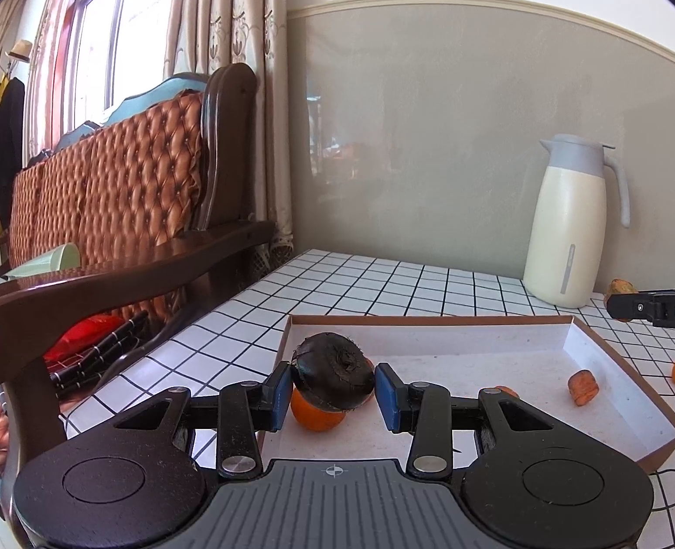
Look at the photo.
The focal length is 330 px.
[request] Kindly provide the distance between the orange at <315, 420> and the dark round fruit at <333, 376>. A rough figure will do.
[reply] Somewhere around 100 mm.
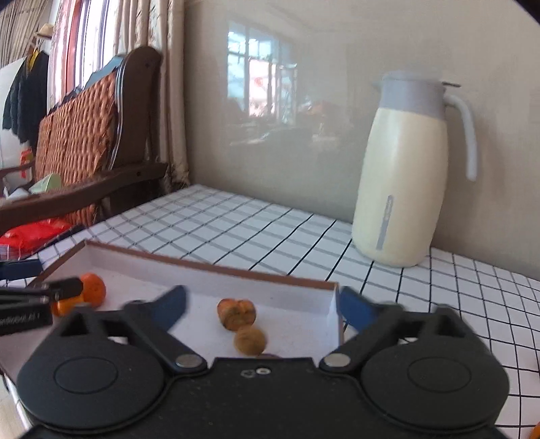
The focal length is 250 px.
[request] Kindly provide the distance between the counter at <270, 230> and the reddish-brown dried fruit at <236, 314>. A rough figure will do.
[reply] Somewhere around 230 mm.
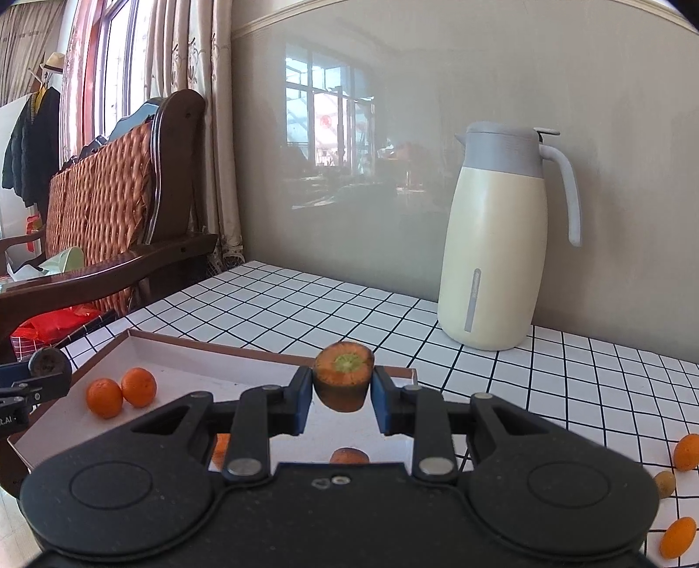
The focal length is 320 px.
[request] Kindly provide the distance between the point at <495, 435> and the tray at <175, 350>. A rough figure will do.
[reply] Somewhere around 341 mm.
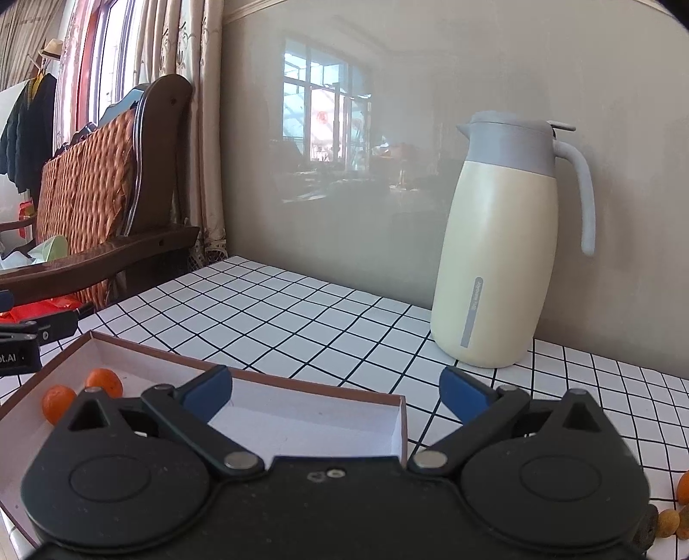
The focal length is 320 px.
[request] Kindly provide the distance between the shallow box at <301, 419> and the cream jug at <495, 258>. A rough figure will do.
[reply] Somewhere around 233 mm.
